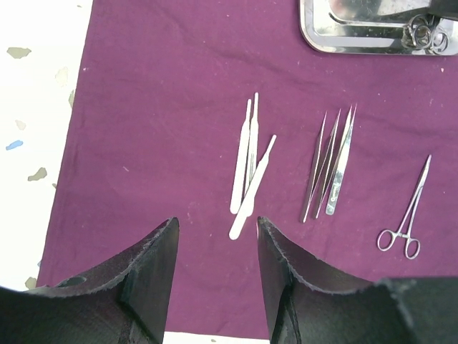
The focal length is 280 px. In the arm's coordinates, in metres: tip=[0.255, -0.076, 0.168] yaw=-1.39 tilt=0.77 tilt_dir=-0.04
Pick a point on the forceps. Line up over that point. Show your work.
Forceps: at (406, 215)
Going straight down, the gripper lands at: (193, 183)
Offset right in the image ≈ 0.279 m
Offset up in the image ≈ -0.048 m
Image right, in the arm's axes = (cos(yaw), sin(yaw)) = (cos(-1.39), sin(-1.39)) = (0.180, -0.984)
Image up, in the arm's axes = (-sin(yaw), cos(yaw)) = (0.984, 0.180)
Move = offset right × image right + offset up × image up = 0.279 × (0.180, -0.984) + (-0.048) × (0.984, 0.180) = (0.003, -0.283) m
Goal = tip + move = (0.255, -0.076) + (0.003, -0.283) = (0.258, -0.359) m
Length of the move = √(0.003² + (-0.283)²) = 0.283 m
Lined up already (within 0.02 m)? 0.283 ≥ 0.02, so no
